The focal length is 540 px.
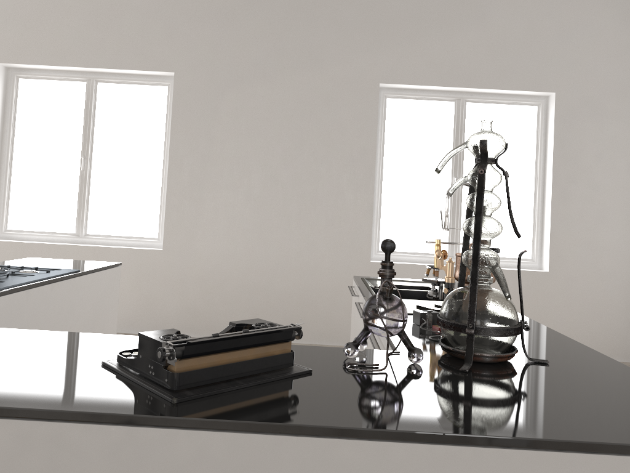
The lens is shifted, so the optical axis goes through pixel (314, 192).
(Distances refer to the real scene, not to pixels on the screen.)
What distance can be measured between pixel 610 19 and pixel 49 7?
562 centimetres

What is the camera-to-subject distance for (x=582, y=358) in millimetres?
1539

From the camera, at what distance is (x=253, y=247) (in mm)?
5353

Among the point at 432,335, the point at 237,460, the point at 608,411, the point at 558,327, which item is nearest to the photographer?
the point at 237,460

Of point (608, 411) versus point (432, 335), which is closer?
point (608, 411)

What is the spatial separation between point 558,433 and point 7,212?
5.83m

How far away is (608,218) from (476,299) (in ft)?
15.3

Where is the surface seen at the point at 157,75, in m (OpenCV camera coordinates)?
(-1.62, -1.21, 5.59)

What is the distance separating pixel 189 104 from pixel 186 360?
4609 mm

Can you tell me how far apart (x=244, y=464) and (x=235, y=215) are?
4.49m

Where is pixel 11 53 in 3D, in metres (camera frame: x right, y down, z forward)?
(-3.04, -1.40, 5.45)

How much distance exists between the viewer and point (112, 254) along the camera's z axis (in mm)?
5360

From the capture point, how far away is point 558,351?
63.2 inches

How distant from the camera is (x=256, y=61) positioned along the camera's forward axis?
5430 millimetres

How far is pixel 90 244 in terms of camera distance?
219 inches

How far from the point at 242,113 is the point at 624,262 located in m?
4.03

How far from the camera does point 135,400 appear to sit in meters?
1.02

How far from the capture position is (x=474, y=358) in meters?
1.41

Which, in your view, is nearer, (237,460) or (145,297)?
(237,460)

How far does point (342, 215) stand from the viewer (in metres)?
5.36

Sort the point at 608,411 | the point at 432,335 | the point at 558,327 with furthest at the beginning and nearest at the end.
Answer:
the point at 558,327 → the point at 432,335 → the point at 608,411

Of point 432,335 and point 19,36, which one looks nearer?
point 432,335

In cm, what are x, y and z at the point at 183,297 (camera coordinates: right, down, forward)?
(-130, 102, 534)
